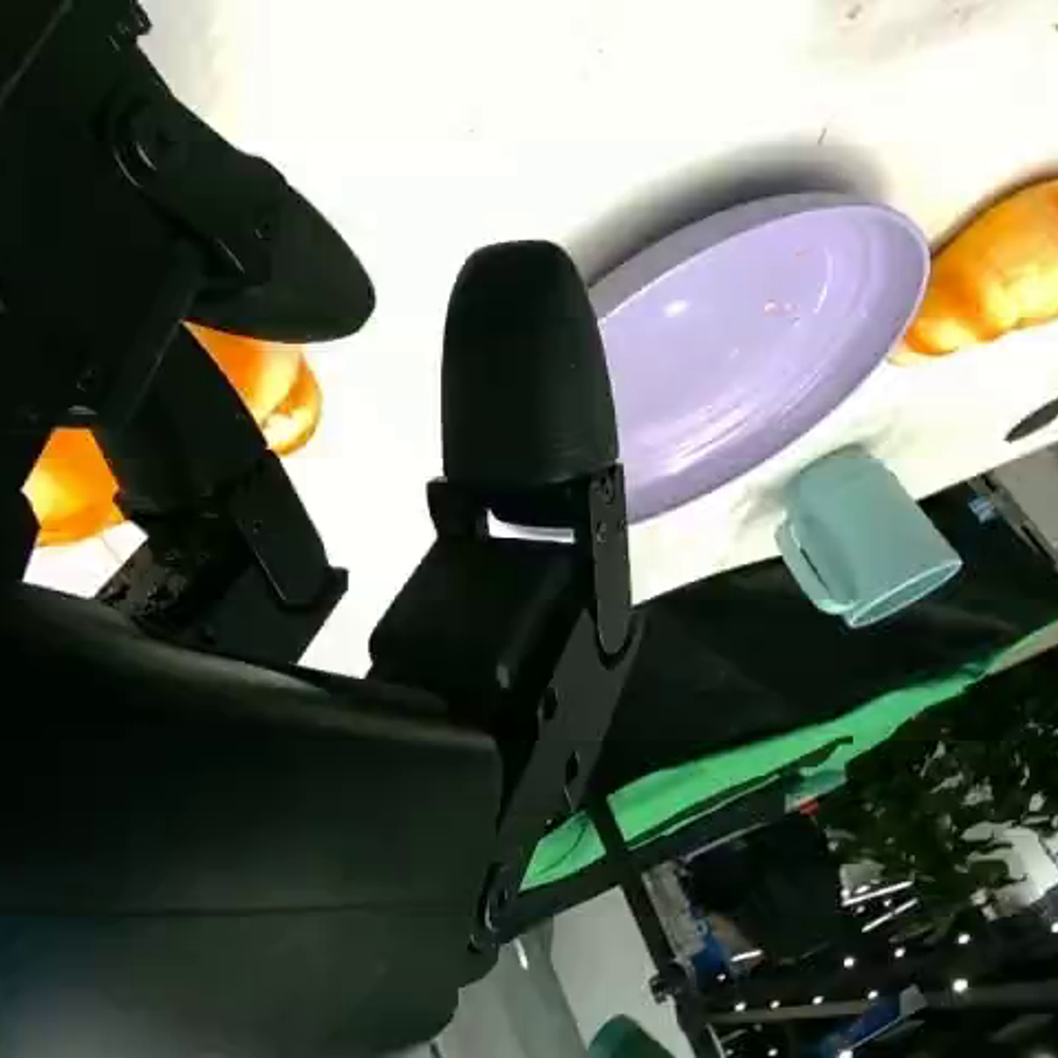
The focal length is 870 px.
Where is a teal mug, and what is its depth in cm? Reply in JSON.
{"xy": [858, 541], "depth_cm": 51.7}
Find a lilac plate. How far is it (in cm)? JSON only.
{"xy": [746, 325], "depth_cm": 35.2}
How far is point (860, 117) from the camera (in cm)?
27.7
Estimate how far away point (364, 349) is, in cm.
27.2
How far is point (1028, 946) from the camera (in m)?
5.039
